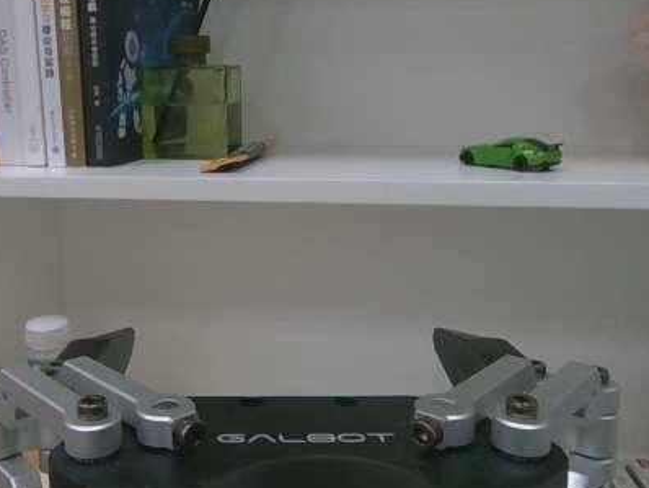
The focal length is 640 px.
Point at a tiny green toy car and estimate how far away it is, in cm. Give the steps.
Location: (511, 154)
Edges: (460, 155), (561, 155)
Size in the image = 561 - 460 = 101 px
Actual size ≈ 7.8 cm
Depth = focal length · actual size / size in the image = 640 · 7.8 / 101 = 49.4 cm
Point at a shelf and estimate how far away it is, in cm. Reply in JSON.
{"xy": [380, 183], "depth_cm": 47.5}
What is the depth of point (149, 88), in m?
0.619
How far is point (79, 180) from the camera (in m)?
0.523
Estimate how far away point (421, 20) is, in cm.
67.2
